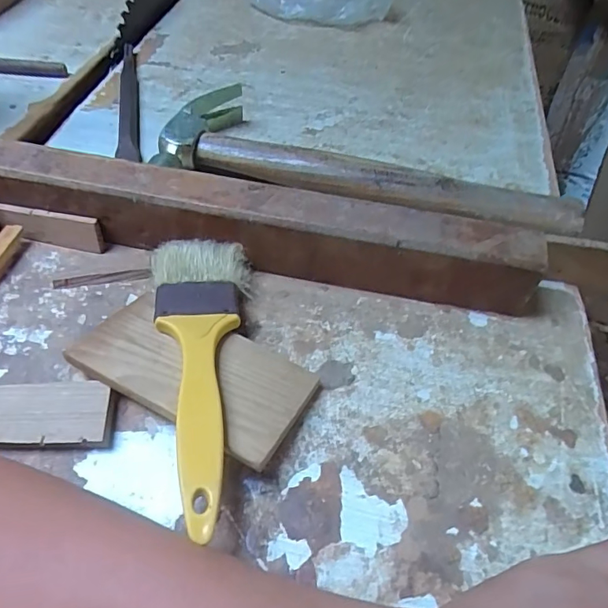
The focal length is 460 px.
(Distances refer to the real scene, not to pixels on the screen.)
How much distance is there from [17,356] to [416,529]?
0.230 meters

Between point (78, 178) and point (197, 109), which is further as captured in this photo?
point (197, 109)

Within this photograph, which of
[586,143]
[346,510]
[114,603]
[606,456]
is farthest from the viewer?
[586,143]

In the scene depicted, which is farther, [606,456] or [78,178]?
[78,178]

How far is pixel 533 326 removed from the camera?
29.4cm

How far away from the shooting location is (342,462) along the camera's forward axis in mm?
232

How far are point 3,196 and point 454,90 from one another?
0.436m

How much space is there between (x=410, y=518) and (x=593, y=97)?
2.011 m

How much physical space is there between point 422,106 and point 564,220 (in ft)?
0.708

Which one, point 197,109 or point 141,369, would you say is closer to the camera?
point 141,369

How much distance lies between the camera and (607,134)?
1672 mm

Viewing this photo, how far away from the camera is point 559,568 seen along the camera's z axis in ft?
0.612

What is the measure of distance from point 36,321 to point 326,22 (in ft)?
1.742

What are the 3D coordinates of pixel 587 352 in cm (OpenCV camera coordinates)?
(17.3, 3.0, 28.3)

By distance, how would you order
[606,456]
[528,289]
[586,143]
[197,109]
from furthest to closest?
[586,143], [197,109], [528,289], [606,456]

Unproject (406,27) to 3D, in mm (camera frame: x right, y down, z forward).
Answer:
(134, -363, 609)

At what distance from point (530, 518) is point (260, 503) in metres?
0.129

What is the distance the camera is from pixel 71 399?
0.233 metres

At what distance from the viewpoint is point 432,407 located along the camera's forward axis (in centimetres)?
25.5

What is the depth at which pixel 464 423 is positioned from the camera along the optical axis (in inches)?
9.83

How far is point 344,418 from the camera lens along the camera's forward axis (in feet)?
0.810

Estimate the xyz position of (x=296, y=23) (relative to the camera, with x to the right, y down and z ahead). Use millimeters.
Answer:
(-10, -360, 595)

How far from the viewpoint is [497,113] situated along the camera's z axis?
471 millimetres
